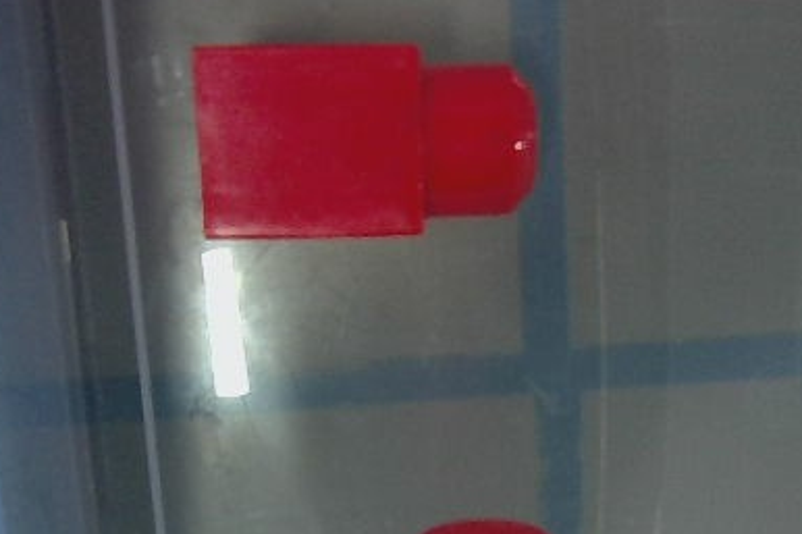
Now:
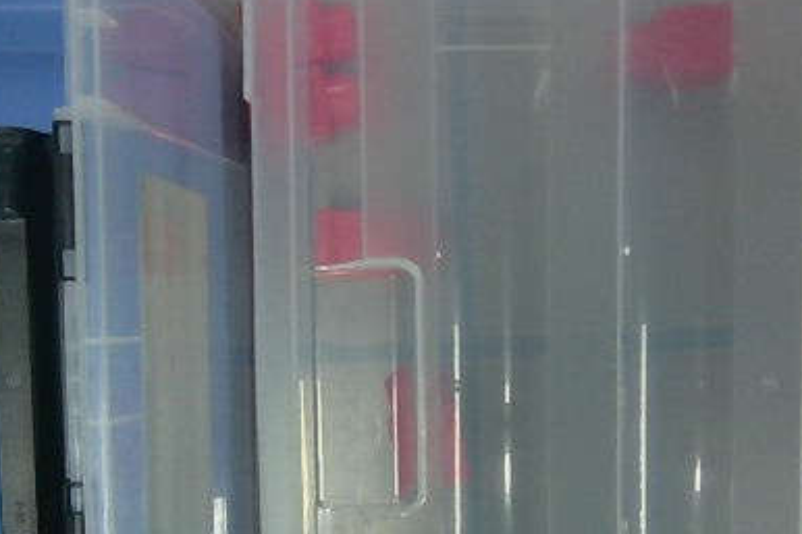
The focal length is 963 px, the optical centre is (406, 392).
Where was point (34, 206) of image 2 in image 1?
out of view
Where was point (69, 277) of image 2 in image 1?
out of view
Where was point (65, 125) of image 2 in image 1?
out of view
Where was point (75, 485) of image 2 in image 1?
out of view
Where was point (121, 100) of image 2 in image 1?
out of view
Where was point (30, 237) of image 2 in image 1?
out of view
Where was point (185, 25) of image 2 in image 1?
out of view
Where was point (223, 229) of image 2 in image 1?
out of view
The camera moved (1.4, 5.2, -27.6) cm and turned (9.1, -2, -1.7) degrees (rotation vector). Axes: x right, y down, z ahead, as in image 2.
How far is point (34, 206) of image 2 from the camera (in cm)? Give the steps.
Same point in image 1: out of view, so can't triangulate
Depth ≈ 33.1 cm
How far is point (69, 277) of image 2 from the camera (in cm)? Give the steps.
Same point in image 1: out of view, so can't triangulate
Depth ≈ 32.3 cm
